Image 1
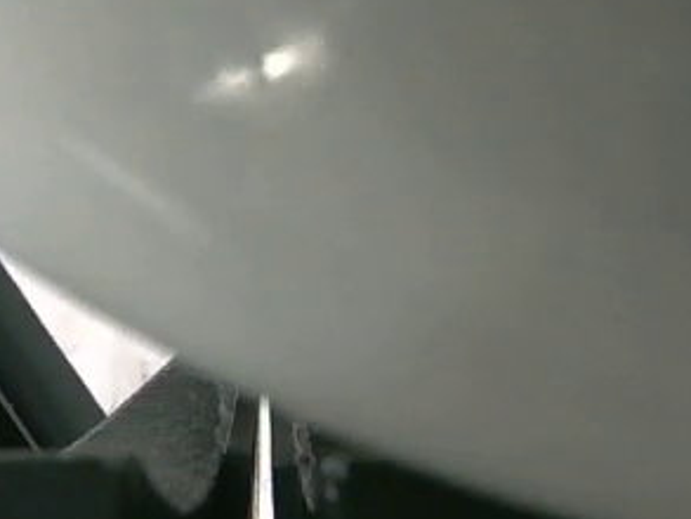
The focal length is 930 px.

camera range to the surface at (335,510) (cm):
4.0
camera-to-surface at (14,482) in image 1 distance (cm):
3.5
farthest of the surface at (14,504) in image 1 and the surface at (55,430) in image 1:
surface at (55,430) in image 1
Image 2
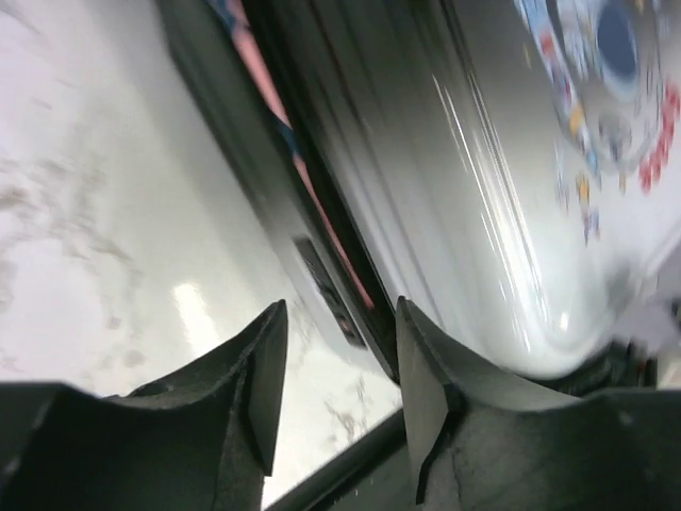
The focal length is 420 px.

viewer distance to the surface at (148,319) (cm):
31.4
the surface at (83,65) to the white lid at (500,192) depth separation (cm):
9.3
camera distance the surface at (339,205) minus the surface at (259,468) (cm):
16.8
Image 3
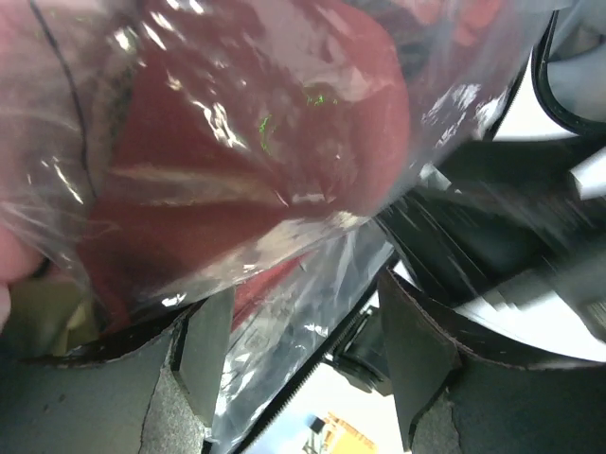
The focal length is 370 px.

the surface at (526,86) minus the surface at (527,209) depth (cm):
20.0
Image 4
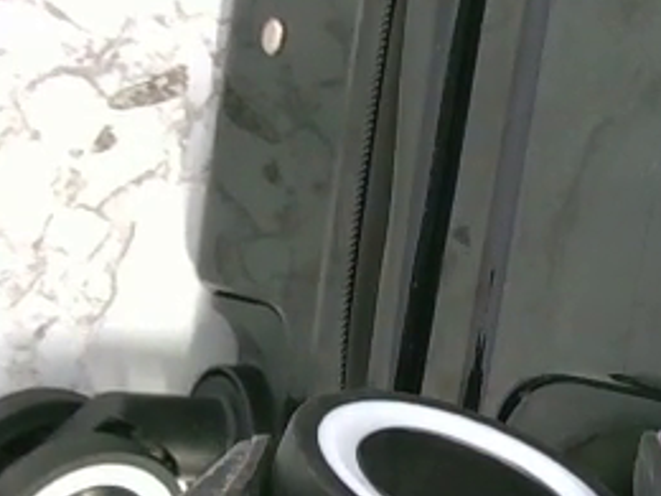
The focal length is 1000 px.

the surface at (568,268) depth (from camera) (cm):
16.7
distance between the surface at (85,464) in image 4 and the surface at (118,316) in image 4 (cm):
6.3
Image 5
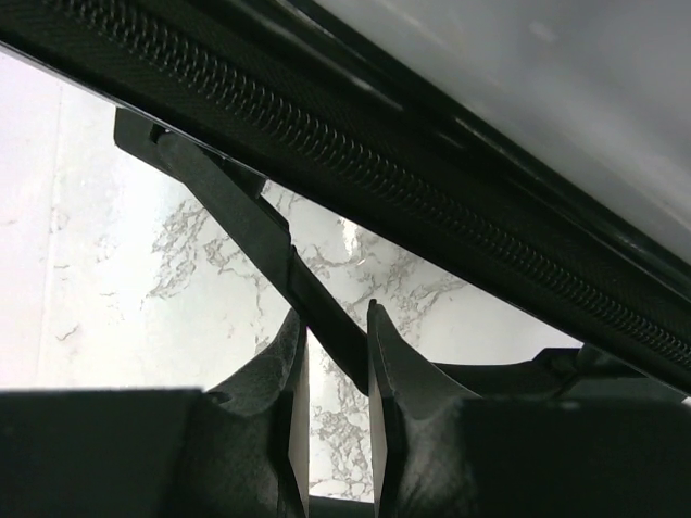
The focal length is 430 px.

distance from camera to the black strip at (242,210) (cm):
11.8
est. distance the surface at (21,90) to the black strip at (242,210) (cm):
15.3
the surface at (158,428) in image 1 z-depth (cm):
8.6
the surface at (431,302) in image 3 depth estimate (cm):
10.3
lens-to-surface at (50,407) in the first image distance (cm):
28.8
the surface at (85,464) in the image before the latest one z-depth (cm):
26.1
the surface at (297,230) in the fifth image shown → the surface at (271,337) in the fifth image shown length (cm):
6.0
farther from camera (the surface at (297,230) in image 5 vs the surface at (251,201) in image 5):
surface at (297,230) in image 5
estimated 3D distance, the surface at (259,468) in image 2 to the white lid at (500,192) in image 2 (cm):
16.6
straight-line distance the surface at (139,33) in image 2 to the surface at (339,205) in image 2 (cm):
21.8
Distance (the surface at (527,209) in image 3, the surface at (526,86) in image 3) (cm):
26.3
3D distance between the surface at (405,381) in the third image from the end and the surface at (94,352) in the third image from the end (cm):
8.0
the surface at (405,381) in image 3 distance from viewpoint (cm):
10.6
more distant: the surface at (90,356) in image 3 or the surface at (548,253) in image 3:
surface at (548,253) in image 3
